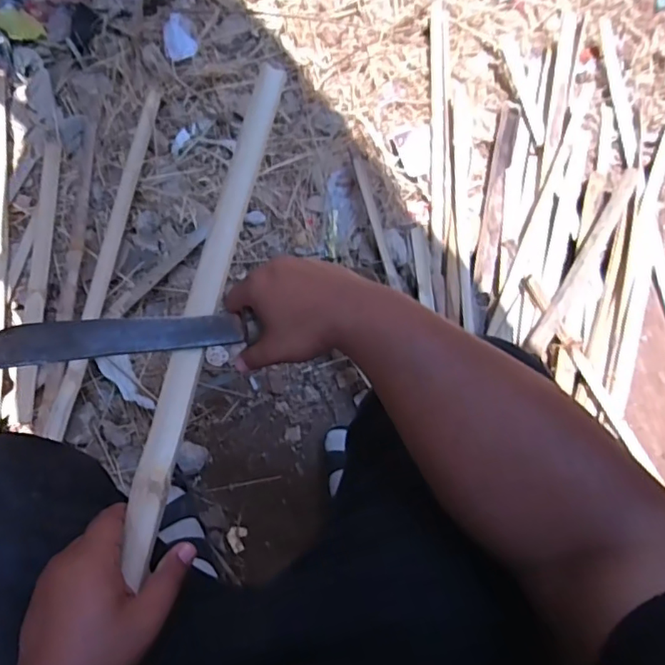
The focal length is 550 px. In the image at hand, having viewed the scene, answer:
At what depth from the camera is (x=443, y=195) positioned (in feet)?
3.349

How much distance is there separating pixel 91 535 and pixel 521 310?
2.517 ft

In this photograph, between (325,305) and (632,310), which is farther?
(632,310)

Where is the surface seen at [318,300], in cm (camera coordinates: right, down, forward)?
(-1.3, -2.1, 41.0)

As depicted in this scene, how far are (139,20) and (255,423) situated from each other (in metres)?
0.844

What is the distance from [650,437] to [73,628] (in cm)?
89.2

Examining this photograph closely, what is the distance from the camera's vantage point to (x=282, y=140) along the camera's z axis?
104.2cm

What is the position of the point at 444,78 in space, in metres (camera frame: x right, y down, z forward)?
(0.193, -0.456, 1.101)

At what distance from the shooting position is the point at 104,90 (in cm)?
105.6

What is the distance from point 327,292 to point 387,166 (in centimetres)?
69.1

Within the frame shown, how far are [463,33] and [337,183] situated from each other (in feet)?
1.457

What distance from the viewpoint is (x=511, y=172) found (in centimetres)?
104.9

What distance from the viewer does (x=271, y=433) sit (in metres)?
0.854

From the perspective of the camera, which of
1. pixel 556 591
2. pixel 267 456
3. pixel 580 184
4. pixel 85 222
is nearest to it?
pixel 556 591

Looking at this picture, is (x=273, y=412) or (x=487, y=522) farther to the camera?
(x=273, y=412)

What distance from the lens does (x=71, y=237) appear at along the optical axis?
0.899 m

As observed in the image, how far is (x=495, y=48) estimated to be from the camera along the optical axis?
3.849 feet

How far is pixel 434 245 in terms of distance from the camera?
3.234 feet

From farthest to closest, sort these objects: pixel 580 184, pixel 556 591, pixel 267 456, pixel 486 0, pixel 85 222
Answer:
pixel 486 0 → pixel 580 184 → pixel 85 222 → pixel 267 456 → pixel 556 591

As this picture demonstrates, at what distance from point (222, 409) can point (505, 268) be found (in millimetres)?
515

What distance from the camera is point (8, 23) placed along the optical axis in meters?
1.092

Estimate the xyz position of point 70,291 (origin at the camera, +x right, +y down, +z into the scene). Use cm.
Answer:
(-41.5, -6.0, 83.5)

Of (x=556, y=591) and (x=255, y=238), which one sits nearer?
(x=556, y=591)
